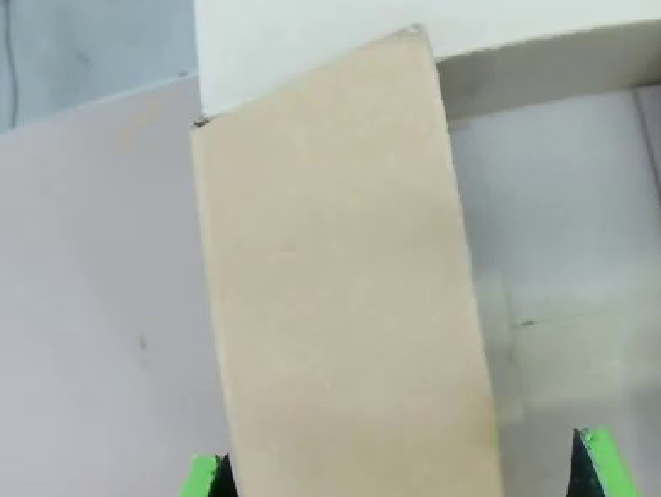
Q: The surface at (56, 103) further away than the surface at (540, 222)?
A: Yes
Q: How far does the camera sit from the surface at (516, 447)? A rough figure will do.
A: 13 inches
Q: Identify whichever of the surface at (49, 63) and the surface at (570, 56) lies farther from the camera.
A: The surface at (49, 63)
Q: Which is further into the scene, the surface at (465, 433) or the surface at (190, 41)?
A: The surface at (190, 41)
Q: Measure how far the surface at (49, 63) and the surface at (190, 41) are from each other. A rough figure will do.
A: 17 inches
